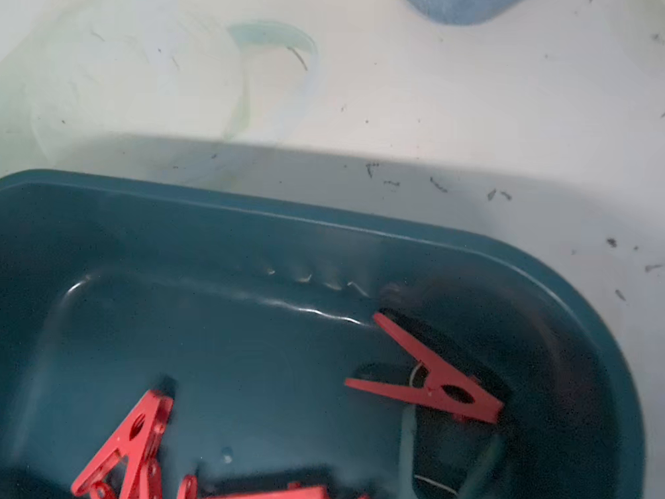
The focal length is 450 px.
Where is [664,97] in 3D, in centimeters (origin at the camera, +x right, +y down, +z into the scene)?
(13.3, -5.6, 21.6)

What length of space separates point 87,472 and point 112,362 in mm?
49

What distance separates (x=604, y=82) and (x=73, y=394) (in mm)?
275

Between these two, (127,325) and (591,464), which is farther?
(127,325)

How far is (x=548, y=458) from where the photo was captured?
0.517ft

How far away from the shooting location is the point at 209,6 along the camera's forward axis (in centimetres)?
27.3

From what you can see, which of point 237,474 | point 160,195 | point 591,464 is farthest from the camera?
point 237,474

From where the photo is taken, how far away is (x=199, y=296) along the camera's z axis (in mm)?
208

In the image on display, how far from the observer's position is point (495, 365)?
178 mm

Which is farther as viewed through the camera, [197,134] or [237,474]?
[197,134]

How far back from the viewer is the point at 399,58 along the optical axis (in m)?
0.24

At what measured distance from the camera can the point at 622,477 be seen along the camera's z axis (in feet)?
0.37

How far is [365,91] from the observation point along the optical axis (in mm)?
238

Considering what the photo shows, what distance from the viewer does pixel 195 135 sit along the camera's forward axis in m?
0.24

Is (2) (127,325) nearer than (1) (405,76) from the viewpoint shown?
Yes

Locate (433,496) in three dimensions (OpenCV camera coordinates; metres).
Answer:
(0.037, 0.086, 0.164)

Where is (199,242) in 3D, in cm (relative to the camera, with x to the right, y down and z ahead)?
(-5.5, -0.2, 17.7)

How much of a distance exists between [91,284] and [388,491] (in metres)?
0.17

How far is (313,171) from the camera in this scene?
22.7 cm

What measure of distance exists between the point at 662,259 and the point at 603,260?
1.9cm

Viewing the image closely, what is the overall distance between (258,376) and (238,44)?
0.17 m

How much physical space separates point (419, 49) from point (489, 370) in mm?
148

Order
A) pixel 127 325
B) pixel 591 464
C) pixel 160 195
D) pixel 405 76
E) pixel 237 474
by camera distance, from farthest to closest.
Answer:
pixel 405 76 > pixel 127 325 > pixel 237 474 > pixel 160 195 > pixel 591 464
